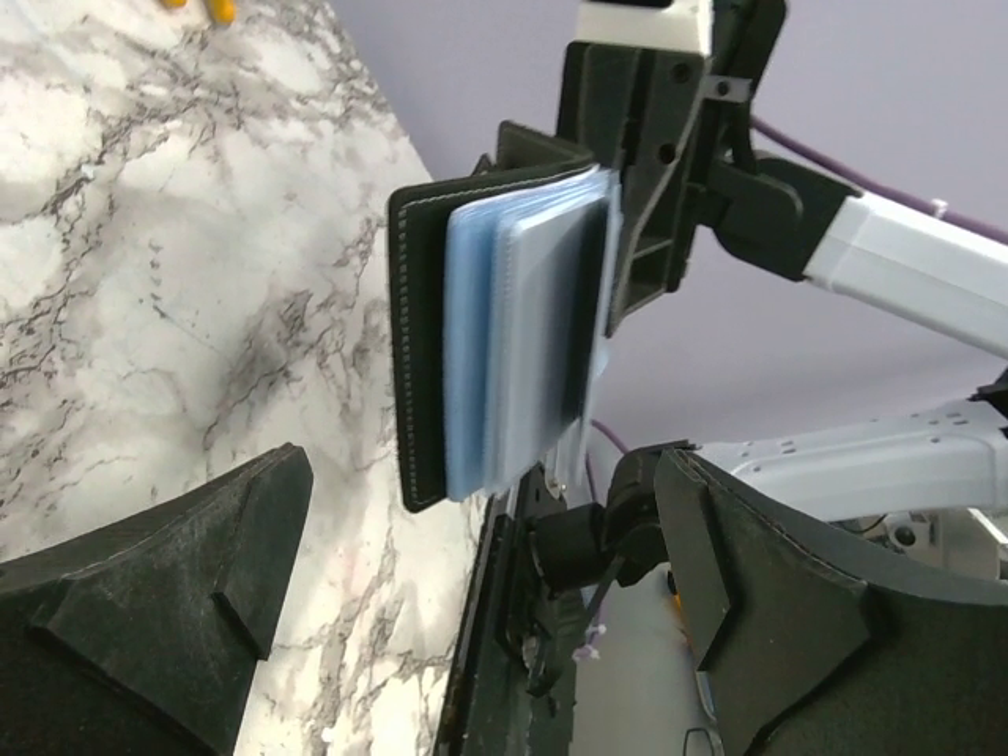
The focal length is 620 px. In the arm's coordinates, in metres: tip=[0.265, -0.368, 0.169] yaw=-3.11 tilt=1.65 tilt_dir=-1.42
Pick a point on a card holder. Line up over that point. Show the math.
Card holder: pixel (520, 148)
Spot straight below the gripper: (100, 622)
Offset right in the picture ≈ -0.015 m (as if seen from straight overhead; perspective puts the point's pixel right of the landing spot)
Offset up in the picture ≈ 0.140 m
Picture right, in the arm's axes = (cos(yaw), sin(yaw)) = (cos(-3.11), sin(-3.11)) = (-1.000, -0.032)
Picture up, in the arm's axes = (-sin(yaw), cos(yaw)) = (0.032, -1.000)
Move = offset right * picture right + offset up * picture up = -0.015 * (-1.000, -0.032) + 0.140 * (0.032, -1.000) = (0.019, -0.140) m
Goal = tip + move = (0.265, -0.368) + (0.019, -0.140) = (0.284, -0.508) m
Length of the move = sqrt(0.019^2 + (-0.140)^2) = 0.141 m
Lined up to begin with (within 0.02 m)? 0.141 >= 0.02, so no
